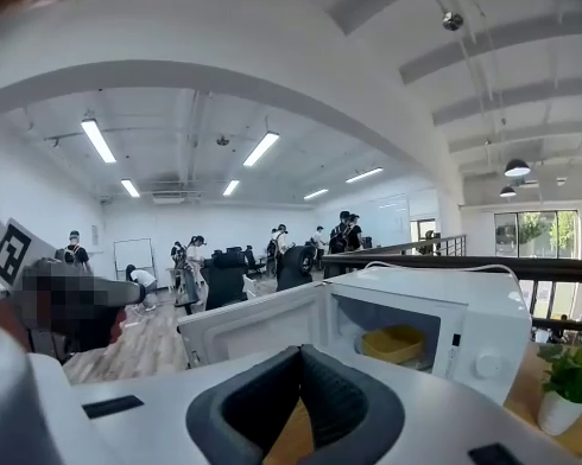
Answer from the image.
[INFO] the spot at (286, 262) vs the spot at (348, 99) farther: the spot at (348, 99)
[INFO] farther from viewpoint the spot at (367, 107) vs the spot at (367, 320): the spot at (367, 107)
[INFO] yellow container pixel: (394, 342)
